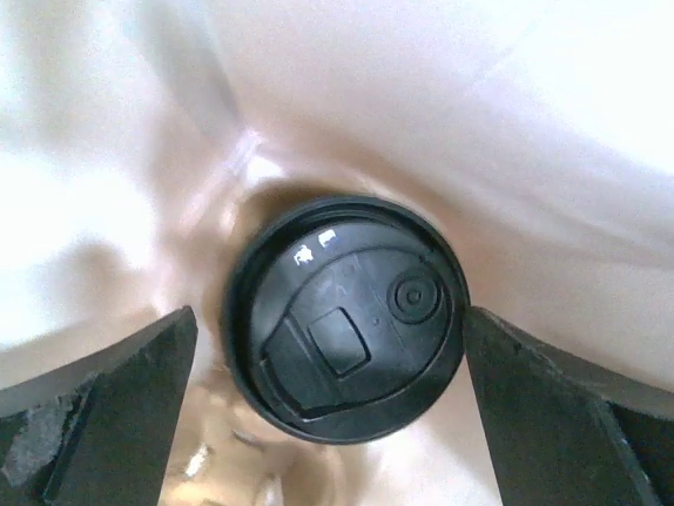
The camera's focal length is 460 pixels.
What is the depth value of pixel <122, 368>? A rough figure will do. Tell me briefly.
Estimated at 10 cm.
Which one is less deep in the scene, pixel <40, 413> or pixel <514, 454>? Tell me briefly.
Pixel <40, 413> is closer.
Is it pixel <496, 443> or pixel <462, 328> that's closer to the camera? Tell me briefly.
Closer: pixel <496, 443>
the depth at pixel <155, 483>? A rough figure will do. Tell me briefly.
It's about 11 cm away.
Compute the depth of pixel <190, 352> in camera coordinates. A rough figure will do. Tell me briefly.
15 cm or so.
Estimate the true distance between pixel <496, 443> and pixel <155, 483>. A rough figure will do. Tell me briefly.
The distance is about 9 cm.
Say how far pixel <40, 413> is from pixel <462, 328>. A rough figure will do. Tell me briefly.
~13 cm
